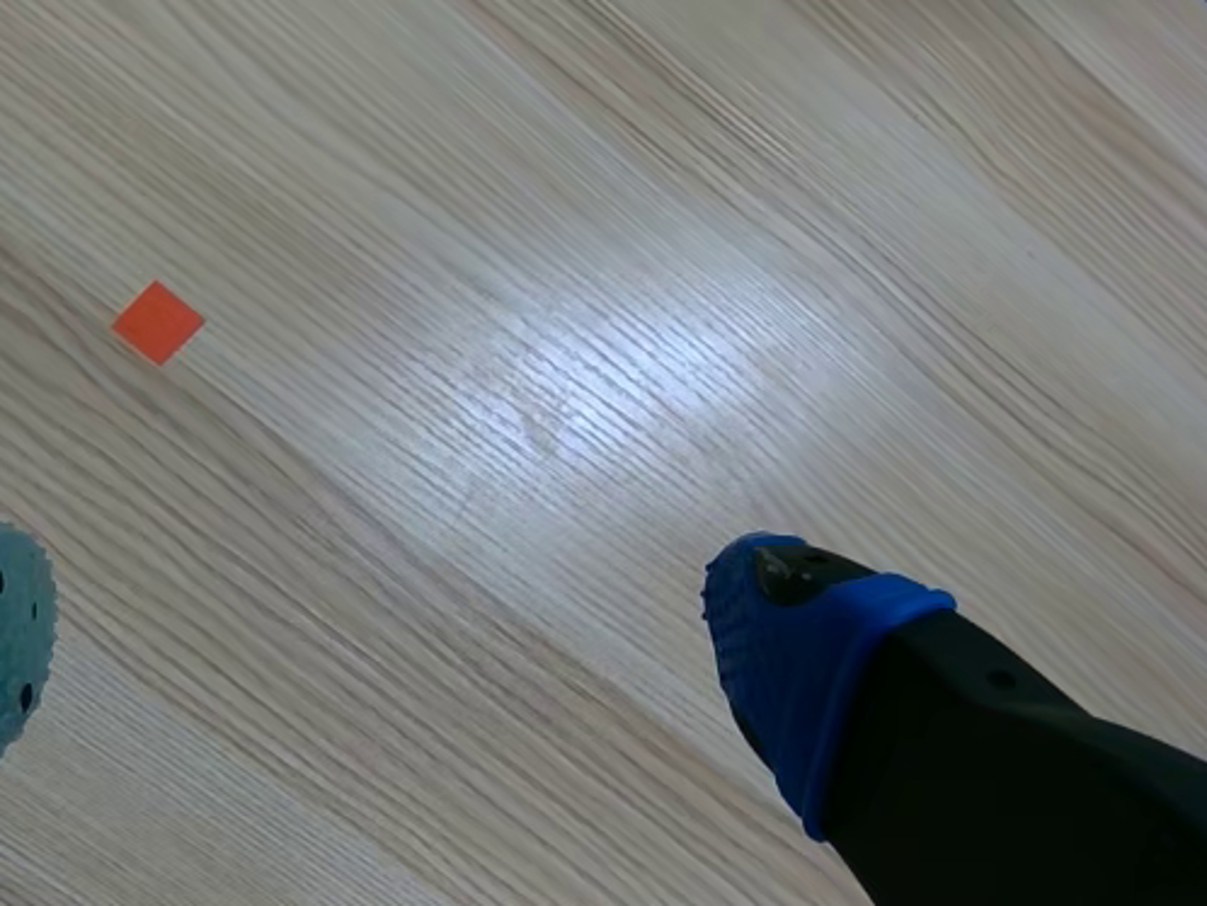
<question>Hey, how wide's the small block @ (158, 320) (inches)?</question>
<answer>Approximately 0.8 inches.</answer>
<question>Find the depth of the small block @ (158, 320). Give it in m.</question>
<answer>Roughly 0.289 metres from the viewpoint.</answer>
